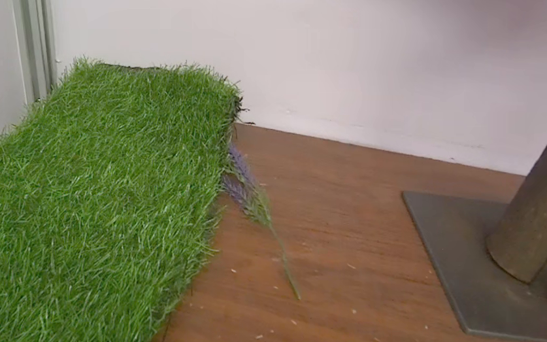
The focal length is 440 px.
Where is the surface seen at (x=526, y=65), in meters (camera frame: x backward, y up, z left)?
(-0.494, 0.099, -0.235)

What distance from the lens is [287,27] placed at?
18.95 inches

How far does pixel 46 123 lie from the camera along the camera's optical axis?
0.388m

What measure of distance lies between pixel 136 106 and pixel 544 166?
1.131 feet

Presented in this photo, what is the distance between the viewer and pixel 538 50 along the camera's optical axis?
0.487m

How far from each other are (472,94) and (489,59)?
1.44 inches

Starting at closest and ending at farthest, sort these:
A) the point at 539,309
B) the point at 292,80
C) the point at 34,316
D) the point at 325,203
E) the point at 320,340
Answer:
1. the point at 34,316
2. the point at 320,340
3. the point at 539,309
4. the point at 325,203
5. the point at 292,80

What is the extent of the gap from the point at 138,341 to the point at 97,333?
0.024m

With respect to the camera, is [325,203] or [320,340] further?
[325,203]

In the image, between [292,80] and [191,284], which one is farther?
[292,80]

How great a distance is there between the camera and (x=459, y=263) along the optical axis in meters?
0.399

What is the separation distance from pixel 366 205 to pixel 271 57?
179 millimetres

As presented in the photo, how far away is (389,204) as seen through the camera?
0.462 m

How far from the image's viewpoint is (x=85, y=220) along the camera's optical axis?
30.9 cm

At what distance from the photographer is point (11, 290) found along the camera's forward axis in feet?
0.816

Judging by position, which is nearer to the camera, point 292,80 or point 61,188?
point 61,188

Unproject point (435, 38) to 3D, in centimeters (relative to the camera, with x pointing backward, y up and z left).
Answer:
(-48.2, 12.5, -15.3)

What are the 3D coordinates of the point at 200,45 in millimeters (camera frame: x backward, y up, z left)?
(-498, 137, 87)

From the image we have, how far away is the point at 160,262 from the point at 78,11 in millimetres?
342

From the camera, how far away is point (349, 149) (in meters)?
0.534

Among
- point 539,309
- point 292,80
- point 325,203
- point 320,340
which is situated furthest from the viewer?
point 292,80

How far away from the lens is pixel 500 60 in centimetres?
49.2

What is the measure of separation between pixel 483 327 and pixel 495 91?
0.248 metres
